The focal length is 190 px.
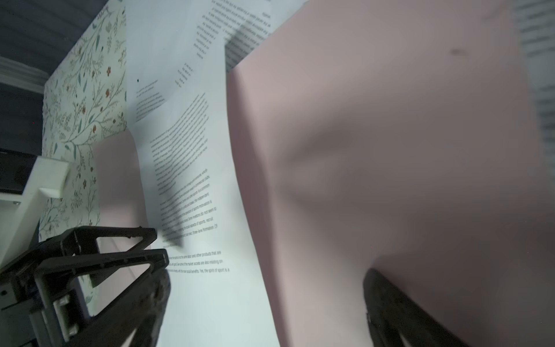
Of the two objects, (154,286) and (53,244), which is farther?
(53,244)

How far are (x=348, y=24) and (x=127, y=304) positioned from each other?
16.0cm

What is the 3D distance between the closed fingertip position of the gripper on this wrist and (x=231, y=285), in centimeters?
7.9

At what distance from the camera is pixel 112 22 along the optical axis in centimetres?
37.0

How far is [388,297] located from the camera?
79mm

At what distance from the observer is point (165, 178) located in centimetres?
23.1

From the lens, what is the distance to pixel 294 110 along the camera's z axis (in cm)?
12.8

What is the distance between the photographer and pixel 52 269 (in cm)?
12.7

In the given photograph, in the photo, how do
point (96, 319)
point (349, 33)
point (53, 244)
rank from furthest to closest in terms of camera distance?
point (53, 244), point (349, 33), point (96, 319)

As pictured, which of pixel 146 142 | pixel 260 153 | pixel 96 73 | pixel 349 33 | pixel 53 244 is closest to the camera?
pixel 349 33

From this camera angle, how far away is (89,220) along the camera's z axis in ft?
1.196

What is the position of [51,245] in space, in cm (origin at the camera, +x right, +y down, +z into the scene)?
(-19.5, 6.5, 17.5)

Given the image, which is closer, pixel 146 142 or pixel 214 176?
pixel 214 176

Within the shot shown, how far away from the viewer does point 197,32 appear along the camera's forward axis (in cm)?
23.4

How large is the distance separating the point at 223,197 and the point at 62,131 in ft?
1.862

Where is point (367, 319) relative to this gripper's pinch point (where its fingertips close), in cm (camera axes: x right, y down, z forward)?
(6.3, 3.7, 2.6)

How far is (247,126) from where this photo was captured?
0.151m

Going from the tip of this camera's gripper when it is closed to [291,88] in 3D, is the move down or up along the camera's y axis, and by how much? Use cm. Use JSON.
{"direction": "up", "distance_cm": 10.0}

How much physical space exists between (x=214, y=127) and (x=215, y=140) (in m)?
0.010

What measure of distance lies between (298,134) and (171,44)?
0.805 ft

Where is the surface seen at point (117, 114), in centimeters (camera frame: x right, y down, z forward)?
(-25.8, -8.8, 33.5)

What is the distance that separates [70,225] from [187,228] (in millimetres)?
405

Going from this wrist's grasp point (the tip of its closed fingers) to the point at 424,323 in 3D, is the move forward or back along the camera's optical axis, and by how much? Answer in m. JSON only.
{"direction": "back", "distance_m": 0.031}

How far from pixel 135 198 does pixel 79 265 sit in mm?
158

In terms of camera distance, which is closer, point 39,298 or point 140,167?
point 39,298

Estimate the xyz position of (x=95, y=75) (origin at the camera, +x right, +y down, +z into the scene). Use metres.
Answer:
(-0.349, -0.177, 0.394)

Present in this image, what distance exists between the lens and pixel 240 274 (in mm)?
152
